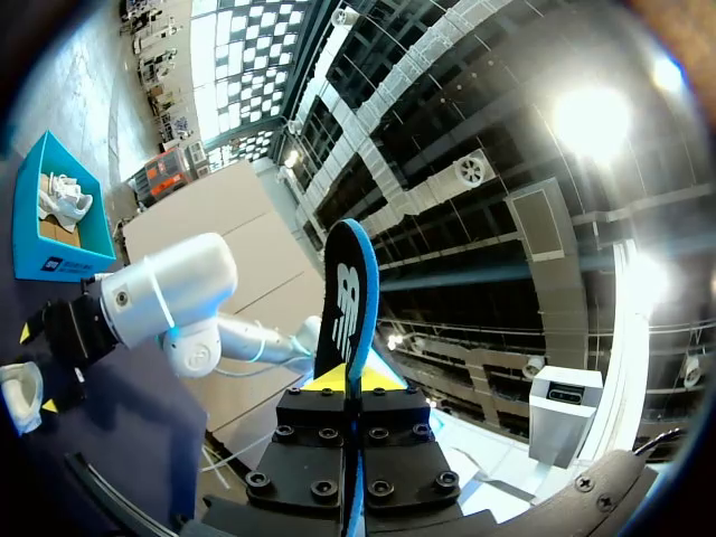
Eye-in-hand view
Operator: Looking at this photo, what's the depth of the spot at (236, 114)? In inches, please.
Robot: 217.3 inches.
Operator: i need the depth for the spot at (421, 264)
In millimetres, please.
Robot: Its depth is about 6460 millimetres.
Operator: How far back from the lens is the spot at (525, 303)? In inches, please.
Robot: Maybe 169.0 inches.
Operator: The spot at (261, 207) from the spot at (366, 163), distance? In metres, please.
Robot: approx 4.284 metres
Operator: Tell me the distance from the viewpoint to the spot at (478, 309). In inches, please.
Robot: Around 213.6 inches.
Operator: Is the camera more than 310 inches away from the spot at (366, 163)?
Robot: No.
